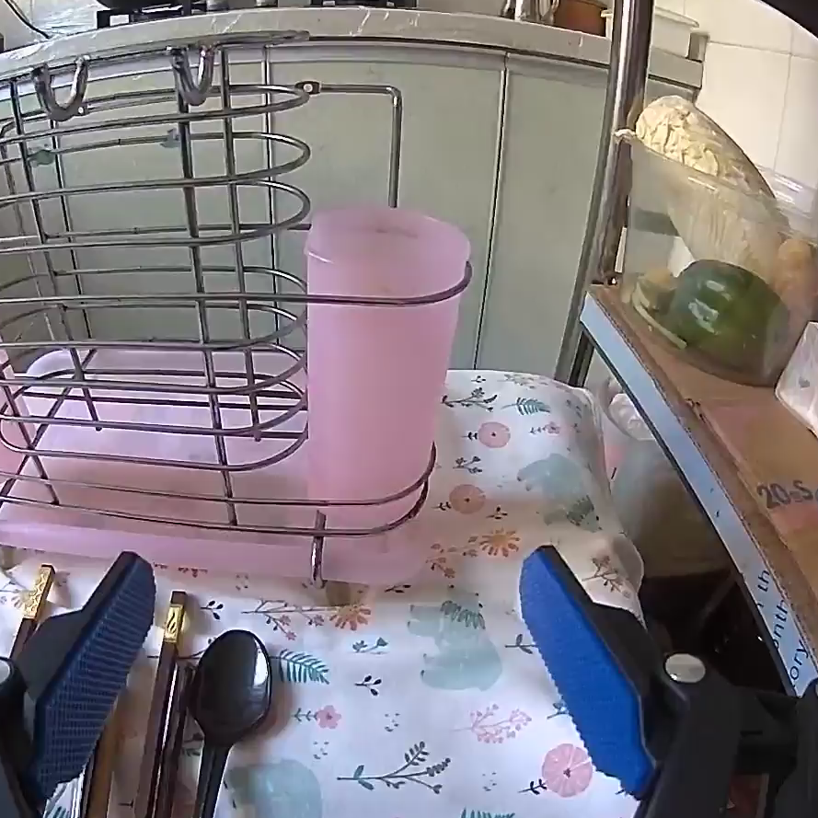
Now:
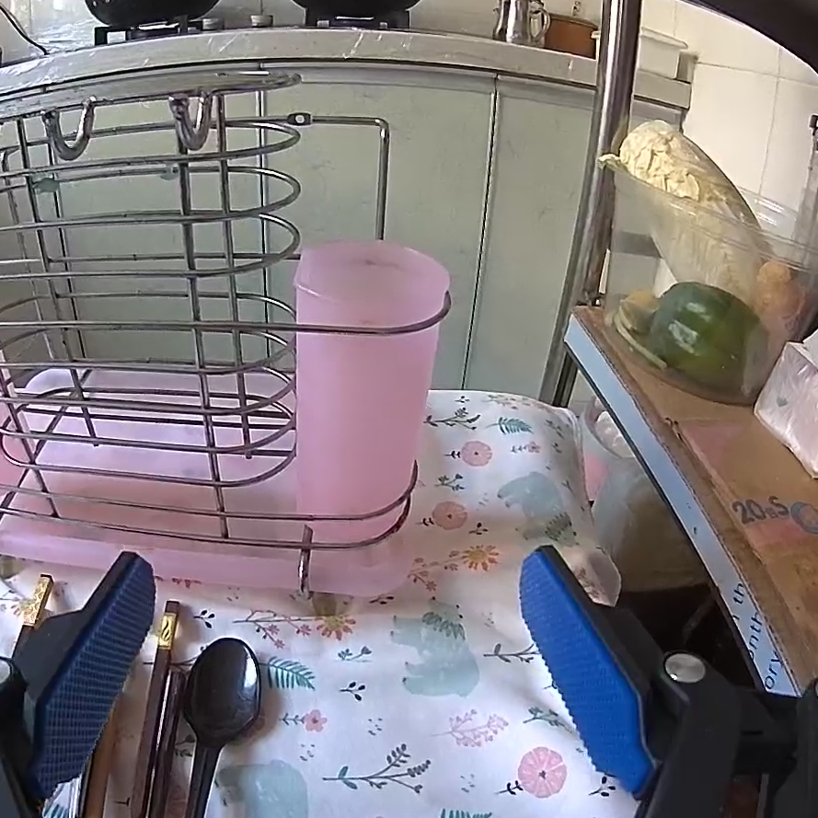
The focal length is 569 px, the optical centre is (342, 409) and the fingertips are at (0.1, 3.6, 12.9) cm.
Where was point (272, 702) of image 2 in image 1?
[283, 697]
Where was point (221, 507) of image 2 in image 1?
[229, 492]
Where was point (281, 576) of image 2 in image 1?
[292, 563]
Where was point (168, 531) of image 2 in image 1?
[174, 518]
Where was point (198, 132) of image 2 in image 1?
[199, 87]
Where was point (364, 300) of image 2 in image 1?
[380, 268]
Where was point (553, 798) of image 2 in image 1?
[578, 797]
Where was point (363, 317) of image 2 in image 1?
[380, 287]
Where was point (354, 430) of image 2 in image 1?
[371, 407]
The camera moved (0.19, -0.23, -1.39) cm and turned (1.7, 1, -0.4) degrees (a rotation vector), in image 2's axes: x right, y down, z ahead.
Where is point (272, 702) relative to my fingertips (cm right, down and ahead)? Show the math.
Match in image 1: (283, 697)
Lens distortion: too large to triangulate
Depth by eye ~ 23.2 cm
Right of the camera ~ -3.2 cm
Down from the camera ~ 13.3 cm
From the fingertips = (right, down, depth) - fingertips = (-3.2, 13.3, 23.2) - (0.1, 3.6, 12.9) = (-3.3, 9.7, 10.3) cm
Would closing now pinch that exact spot? no
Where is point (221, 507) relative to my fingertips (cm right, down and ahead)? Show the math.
Match in image 1: (229, 492)
Lens distortion: small
With the camera's turn undone = (229, 492) rotated by (-1.7, -1, 0.4) degrees = (217, 509)
Disparity in x = 217 - 221 = -4 px, too small to triangulate
Depth by eye ~ 25.1 cm
Right of the camera ~ -5.5 cm
Down from the camera ~ 4.5 cm
From the fingertips = (right, down, depth) - fingertips = (-5.5, 4.5, 25.1) - (0.1, 3.6, 12.9) = (-5.6, 0.9, 12.2) cm
Would closing now pinch that exact spot? no
